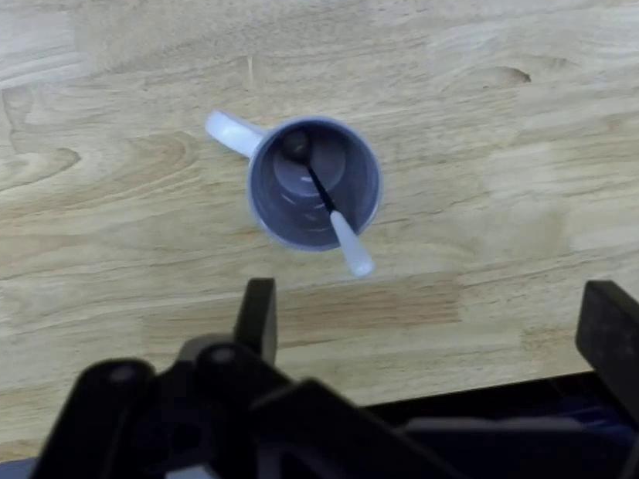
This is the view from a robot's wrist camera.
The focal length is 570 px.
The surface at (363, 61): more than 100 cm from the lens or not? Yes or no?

no

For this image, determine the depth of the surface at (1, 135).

45.3 cm

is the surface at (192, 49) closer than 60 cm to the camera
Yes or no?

yes

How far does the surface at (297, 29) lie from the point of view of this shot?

44.2 cm

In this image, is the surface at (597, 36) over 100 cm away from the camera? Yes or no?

no

